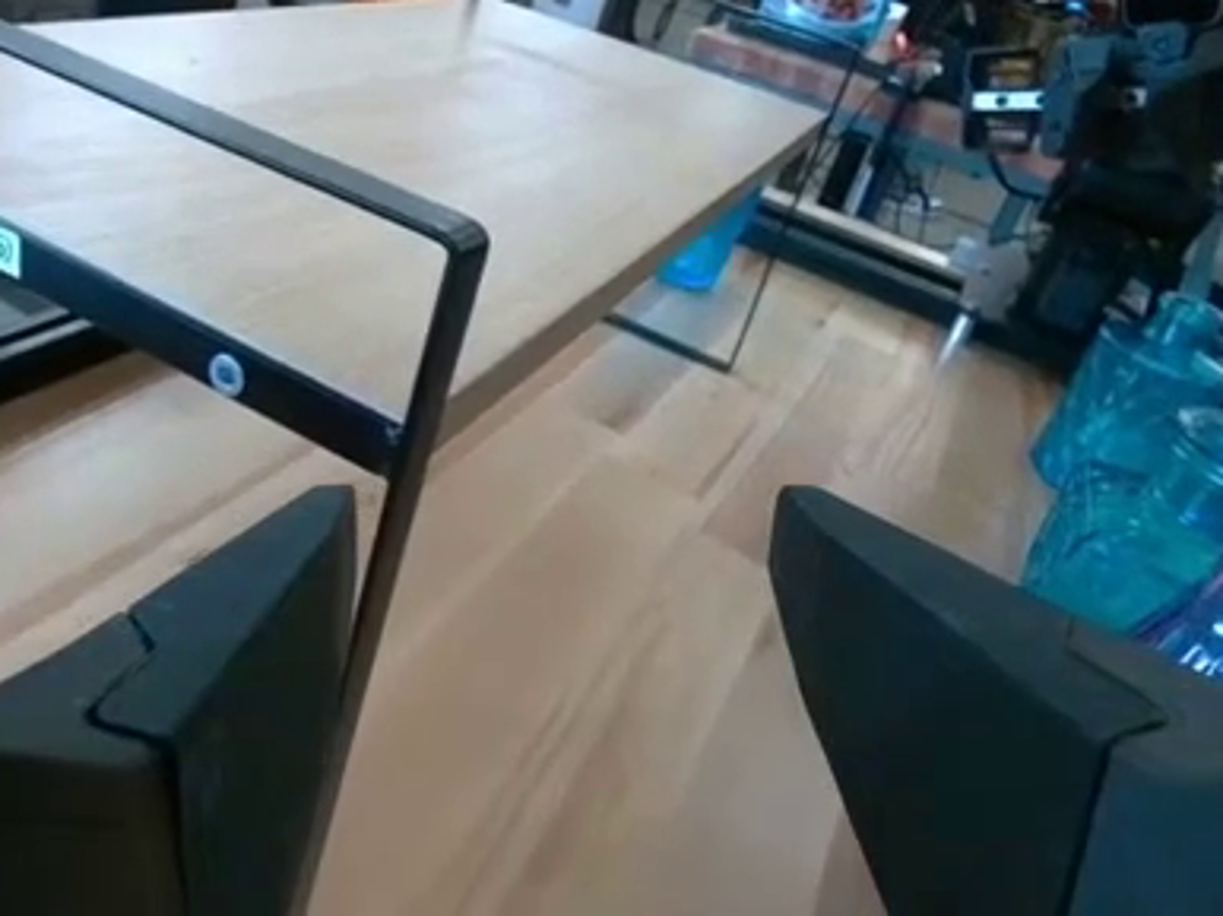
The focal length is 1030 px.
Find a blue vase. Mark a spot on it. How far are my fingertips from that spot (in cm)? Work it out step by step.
Where the fingertips would meet: at (579, 534), depth ≈ 11.0 cm
Blue vase: at (1151, 372), depth ≈ 50.1 cm
Forward = object depth - fingertip depth = 50.1 - 11.0 = 39.1 cm
Right of the fingertips ≈ 31.8 cm
Down from the fingertips ≈ -1.0 cm
Distance = √(forward² + right² + down²) = √(39.1² + 31.8² + (-1.0)²) = 50.4 cm
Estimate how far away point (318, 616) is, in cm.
8.8
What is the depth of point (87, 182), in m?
0.210
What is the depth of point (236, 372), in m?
0.170
